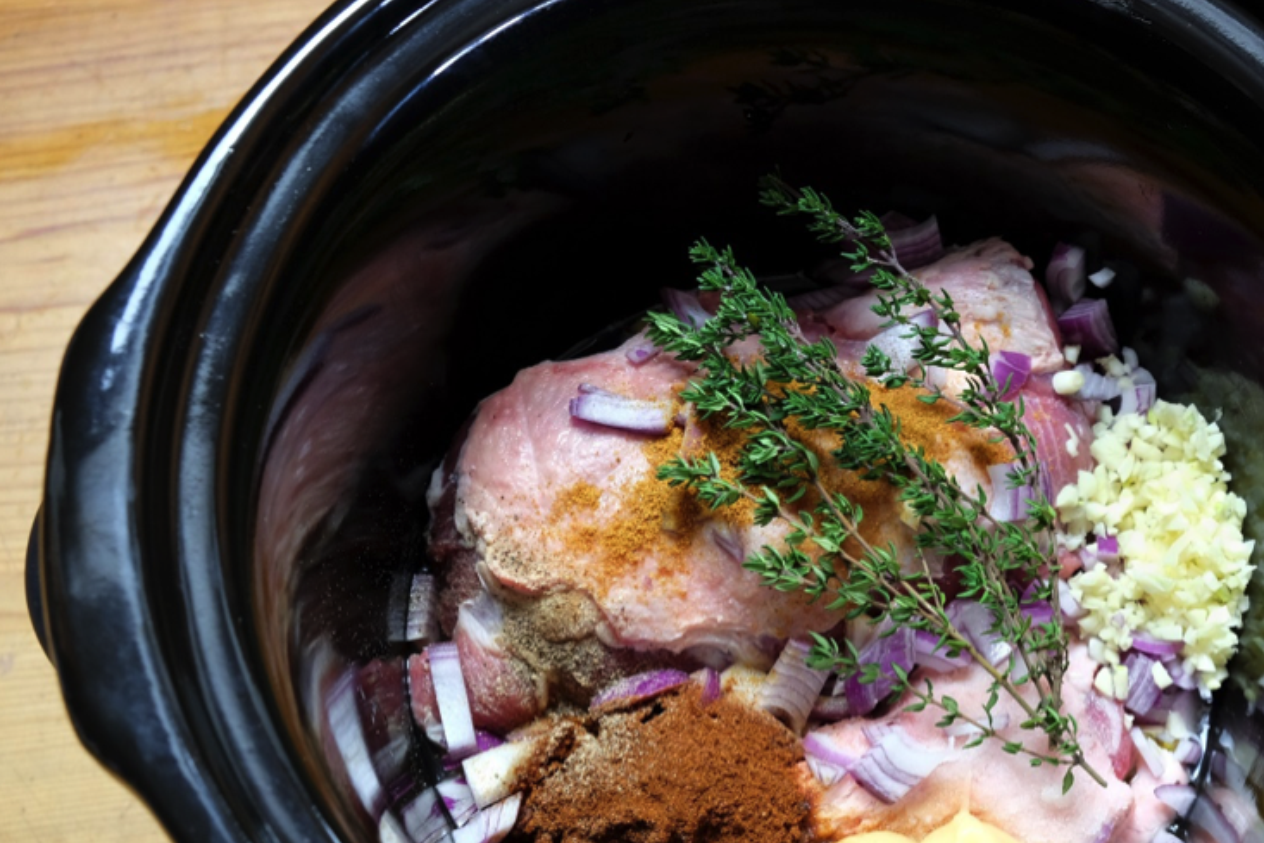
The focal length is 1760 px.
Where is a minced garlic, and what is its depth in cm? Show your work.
Position in the image: (1159, 542)
Edge pixels: (1149, 411), (1201, 683)
Size in the image = sqrt((1201 - 1149)^2 + (683 - 411)^2) = 277 px
Actual size ≈ 5.1 cm
Distance from the camera = focal length * actual size / size in the image = 1760 * 5.1 / 277 = 32.4 cm
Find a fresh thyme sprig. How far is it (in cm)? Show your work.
Position in the image: (878, 457)
Edge pixels: (707, 245), (1101, 783)
Size in the image = sqrt((1101 - 707)^2 + (783 - 245)^2) = 667 px
Actual size ≈ 11.4 cm
Distance from the camera = focal length * actual size / size in the image = 1760 * 11.4 / 667 = 30.1 cm
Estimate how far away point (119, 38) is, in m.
0.353
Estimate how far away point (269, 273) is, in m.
0.260
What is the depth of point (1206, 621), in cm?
31.9
